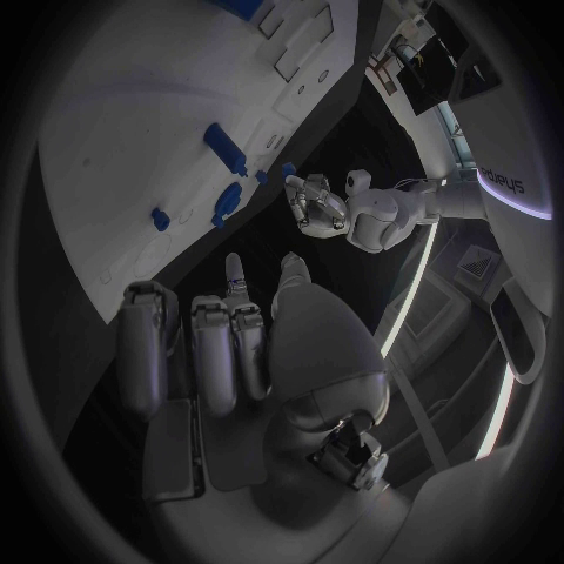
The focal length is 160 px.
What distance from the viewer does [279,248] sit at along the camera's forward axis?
84.2cm

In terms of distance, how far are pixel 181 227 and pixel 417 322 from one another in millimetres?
2735

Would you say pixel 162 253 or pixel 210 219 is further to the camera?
pixel 210 219

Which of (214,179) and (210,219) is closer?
(214,179)

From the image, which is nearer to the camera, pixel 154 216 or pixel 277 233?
pixel 154 216

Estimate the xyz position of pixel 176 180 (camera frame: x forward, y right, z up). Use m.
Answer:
(0.107, -0.086, 0.069)

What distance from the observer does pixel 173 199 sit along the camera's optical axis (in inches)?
4.74

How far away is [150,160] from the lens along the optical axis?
6.9cm

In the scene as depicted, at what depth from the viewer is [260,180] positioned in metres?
0.309

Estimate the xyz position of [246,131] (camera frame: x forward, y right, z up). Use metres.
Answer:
(0.160, -0.040, 0.150)

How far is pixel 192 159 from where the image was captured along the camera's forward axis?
0.106 m

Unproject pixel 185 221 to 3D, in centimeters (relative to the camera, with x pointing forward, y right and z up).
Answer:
(19.5, -13.2, 6.8)

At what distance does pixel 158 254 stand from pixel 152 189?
0.120m

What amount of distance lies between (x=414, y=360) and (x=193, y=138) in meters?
2.758

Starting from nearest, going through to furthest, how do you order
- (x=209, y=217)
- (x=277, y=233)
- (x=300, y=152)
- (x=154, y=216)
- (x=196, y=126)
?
(x=196, y=126), (x=154, y=216), (x=209, y=217), (x=300, y=152), (x=277, y=233)

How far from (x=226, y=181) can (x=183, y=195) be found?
10.6 centimetres

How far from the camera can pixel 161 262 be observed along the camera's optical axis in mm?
202

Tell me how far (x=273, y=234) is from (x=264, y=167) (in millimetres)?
500

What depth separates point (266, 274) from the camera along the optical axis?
2.797ft

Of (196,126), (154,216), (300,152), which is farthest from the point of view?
(300,152)

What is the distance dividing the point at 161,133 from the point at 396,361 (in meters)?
2.715

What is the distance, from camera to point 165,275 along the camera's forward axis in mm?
250

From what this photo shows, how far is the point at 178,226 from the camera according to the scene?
0.184 metres
